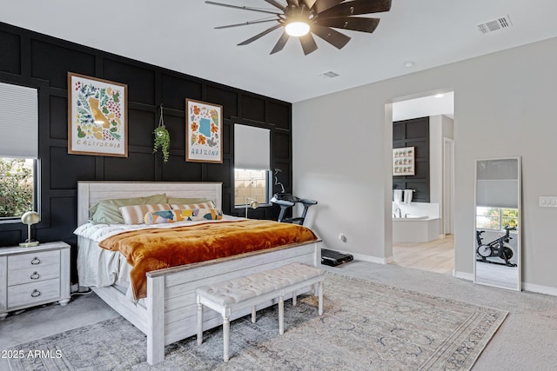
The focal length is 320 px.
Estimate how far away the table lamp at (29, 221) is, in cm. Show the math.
Edge pixels: (30, 210), (28, 247)
Physical span ≈ 37.4 cm
Span in pixels = sqrt((30 - 28)^2 + (247 - 210)^2) = 37 px
Depth = focal length * physical span / span in pixels = 320 * 37.4 / 37 = 323.5 cm
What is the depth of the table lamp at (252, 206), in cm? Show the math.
Edge pixels: (251, 198), (246, 218)
Physical span ≈ 35.8 cm
Span in pixels = sqrt((251 - 246)^2 + (218 - 198)^2) = 21 px
Depth = focal length * physical span / span in pixels = 320 * 35.8 / 21 = 545.5 cm
